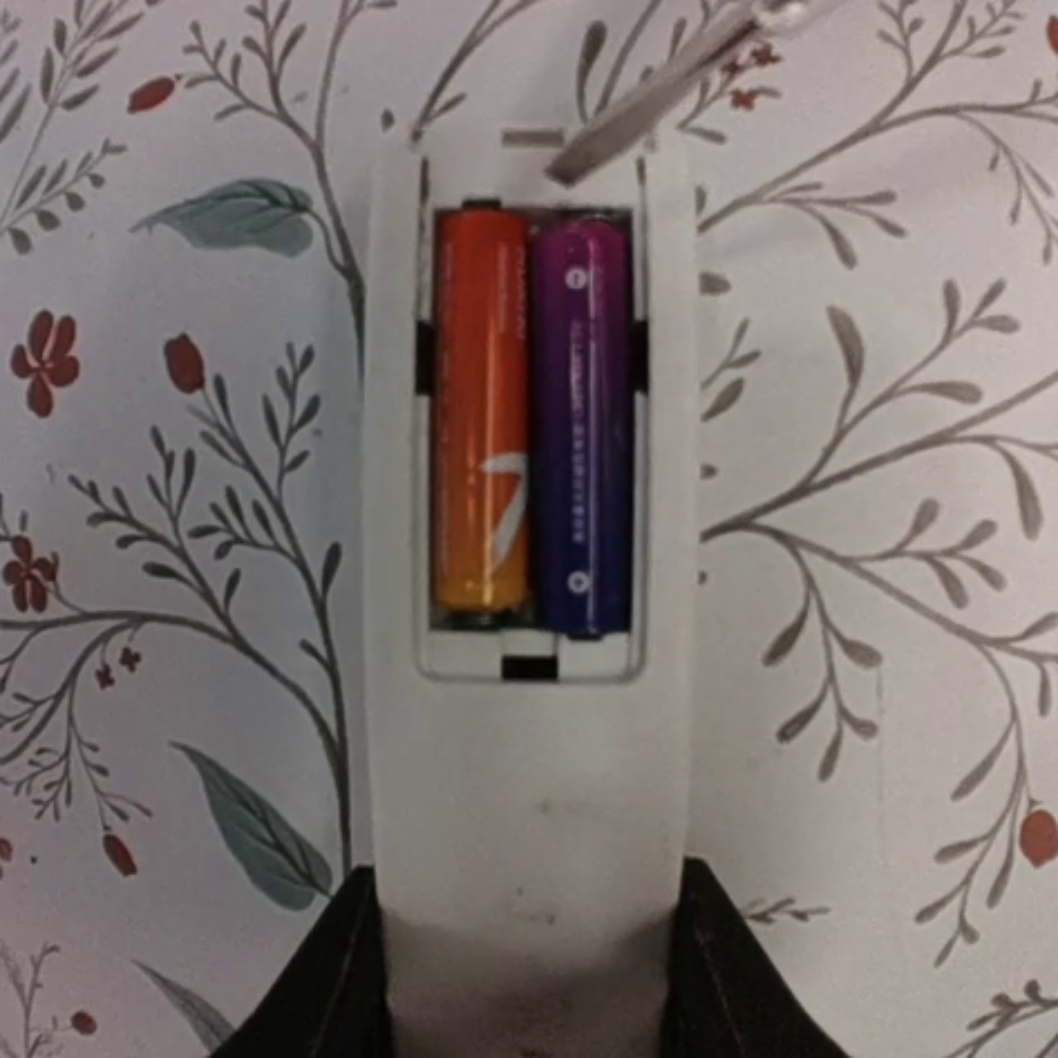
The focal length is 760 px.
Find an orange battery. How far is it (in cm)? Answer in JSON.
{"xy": [482, 435], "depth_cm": 7.7}
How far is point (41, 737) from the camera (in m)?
0.11
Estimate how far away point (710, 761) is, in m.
0.10
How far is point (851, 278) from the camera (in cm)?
9.2
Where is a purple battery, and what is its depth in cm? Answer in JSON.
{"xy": [584, 435], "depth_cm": 7.7}
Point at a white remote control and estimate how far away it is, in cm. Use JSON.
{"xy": [526, 835], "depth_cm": 7.7}
